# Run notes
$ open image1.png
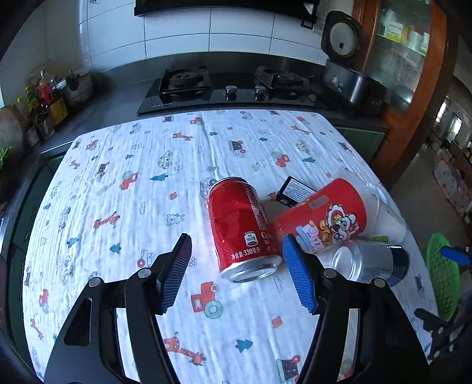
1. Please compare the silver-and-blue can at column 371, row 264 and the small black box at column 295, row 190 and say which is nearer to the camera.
the silver-and-blue can
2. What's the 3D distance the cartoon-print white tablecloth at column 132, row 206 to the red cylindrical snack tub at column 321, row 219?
10.1 in
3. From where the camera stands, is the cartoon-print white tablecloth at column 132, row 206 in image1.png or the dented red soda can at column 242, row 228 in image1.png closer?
the dented red soda can
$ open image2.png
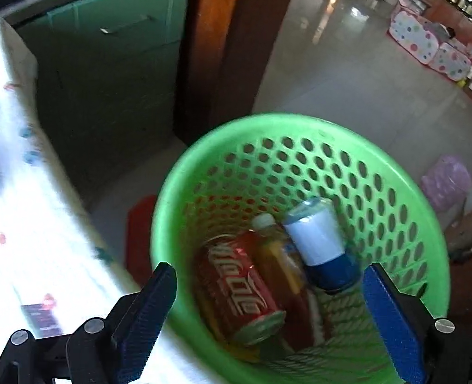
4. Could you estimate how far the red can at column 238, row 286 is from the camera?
10.9 in
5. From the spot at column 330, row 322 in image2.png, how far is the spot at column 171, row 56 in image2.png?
31.7 in
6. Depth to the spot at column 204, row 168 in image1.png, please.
12.1 in
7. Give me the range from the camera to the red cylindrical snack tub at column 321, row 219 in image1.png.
6.7 in
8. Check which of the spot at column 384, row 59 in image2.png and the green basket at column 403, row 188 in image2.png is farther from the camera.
the spot at column 384, row 59 in image2.png
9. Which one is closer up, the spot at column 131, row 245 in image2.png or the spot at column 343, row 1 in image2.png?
the spot at column 131, row 245 in image2.png
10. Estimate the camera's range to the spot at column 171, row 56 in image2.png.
31.2 in
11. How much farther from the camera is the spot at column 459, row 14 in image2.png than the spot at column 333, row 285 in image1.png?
93.5 in
